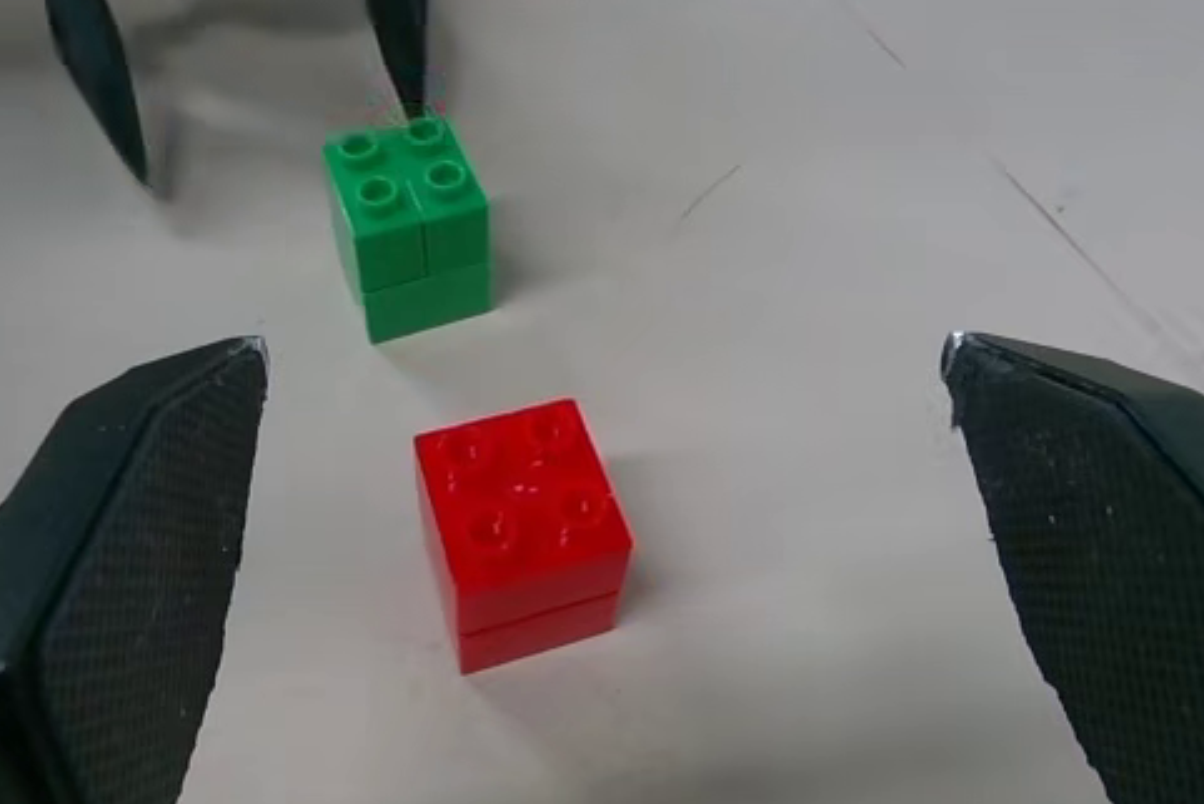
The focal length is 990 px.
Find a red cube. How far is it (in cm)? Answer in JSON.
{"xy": [529, 539], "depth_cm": 16.5}
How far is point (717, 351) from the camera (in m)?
0.231
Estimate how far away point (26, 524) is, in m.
0.065
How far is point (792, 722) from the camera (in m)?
0.172
